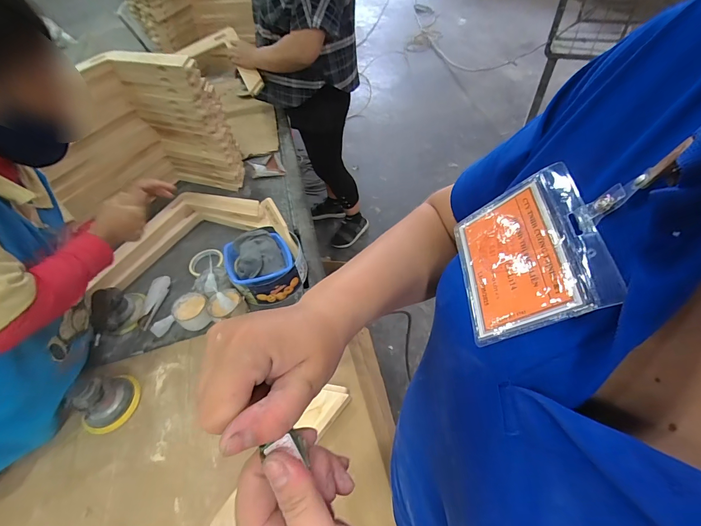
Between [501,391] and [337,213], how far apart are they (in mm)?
1842

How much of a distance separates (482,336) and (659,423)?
0.286ft

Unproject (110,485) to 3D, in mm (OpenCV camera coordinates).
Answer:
(-434, 402, 612)

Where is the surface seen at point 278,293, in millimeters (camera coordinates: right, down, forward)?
(-173, 73, 816)

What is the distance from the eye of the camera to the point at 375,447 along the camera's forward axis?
626 mm

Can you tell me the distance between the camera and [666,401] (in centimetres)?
15.7

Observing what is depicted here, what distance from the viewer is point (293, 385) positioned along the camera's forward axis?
178mm

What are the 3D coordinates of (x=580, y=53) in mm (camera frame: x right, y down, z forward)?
(1052, -958, 1536)

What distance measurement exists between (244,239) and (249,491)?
0.700 metres

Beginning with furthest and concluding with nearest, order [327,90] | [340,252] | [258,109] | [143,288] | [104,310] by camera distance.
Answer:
[340,252], [258,109], [327,90], [143,288], [104,310]

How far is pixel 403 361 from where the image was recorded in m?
1.360

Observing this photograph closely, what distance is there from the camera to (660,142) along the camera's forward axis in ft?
0.573

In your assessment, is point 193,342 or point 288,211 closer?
point 193,342

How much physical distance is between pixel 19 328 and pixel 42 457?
35.4 centimetres

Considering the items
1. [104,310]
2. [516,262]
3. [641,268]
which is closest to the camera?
[641,268]

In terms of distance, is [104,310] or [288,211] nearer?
[104,310]

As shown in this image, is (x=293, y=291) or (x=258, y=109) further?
(x=258, y=109)

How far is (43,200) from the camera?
623 millimetres

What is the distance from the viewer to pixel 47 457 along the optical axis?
65.2 centimetres

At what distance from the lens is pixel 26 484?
0.624m

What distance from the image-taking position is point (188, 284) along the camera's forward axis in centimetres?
89.6

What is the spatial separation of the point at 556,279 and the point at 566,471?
95 mm

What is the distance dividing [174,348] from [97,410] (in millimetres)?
173
